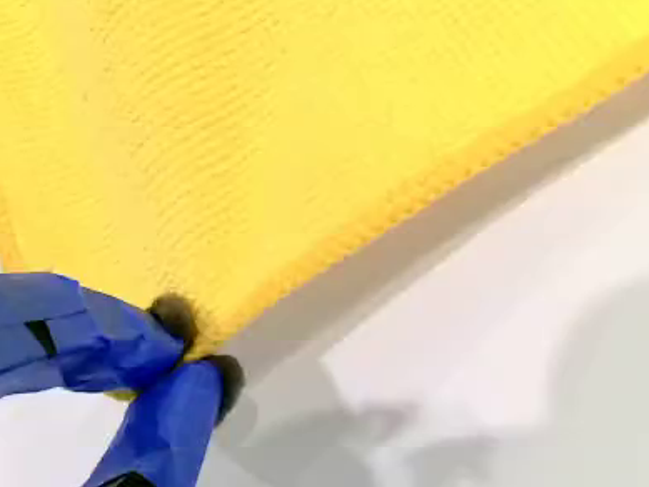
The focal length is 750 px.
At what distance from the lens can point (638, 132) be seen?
0.148m

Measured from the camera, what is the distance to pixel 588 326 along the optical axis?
15.2cm

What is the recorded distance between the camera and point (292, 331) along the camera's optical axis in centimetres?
17.2

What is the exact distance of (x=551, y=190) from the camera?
6.05 inches

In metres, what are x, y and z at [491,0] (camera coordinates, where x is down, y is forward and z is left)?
(-0.043, 0.140, -0.029)

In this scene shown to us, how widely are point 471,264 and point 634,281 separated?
3.1 cm

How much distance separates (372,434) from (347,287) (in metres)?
0.033

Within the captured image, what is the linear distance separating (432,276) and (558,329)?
27 mm

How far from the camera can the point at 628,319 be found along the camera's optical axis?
5.88 inches

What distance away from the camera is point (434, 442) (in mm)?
163

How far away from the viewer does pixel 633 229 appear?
0.149 metres

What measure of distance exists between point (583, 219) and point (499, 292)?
0.021 metres

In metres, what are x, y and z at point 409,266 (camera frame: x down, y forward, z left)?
(0.005, 0.163, -0.018)

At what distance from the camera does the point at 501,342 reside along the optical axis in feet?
0.516
